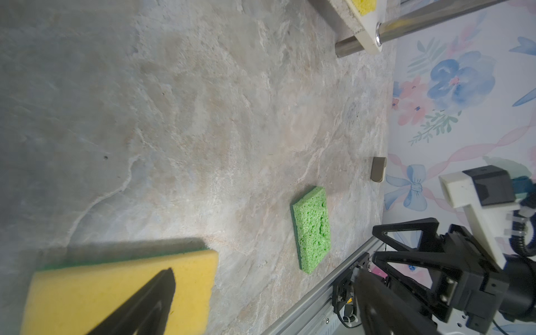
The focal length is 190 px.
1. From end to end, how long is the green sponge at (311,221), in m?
About 0.120 m, I think.
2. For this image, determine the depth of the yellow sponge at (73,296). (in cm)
Around 11.1 cm.
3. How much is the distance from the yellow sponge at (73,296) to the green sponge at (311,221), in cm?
The distance is about 26.1 cm.
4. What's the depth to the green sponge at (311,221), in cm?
29.2 cm from the camera.
